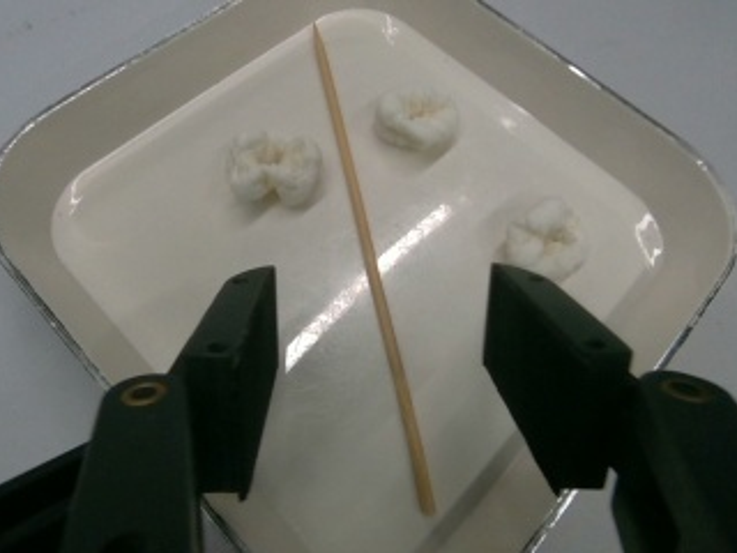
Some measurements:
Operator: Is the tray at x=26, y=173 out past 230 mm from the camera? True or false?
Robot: false
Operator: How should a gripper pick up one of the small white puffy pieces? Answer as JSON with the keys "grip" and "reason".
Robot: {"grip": "light pinch from both sides", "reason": "it looks soft and could be squashed"}
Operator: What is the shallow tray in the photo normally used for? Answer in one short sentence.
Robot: It is used for holding or carrying small items together.
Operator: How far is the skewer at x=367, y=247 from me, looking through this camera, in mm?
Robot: 136
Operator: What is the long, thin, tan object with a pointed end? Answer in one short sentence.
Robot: It is a wooden skewer.
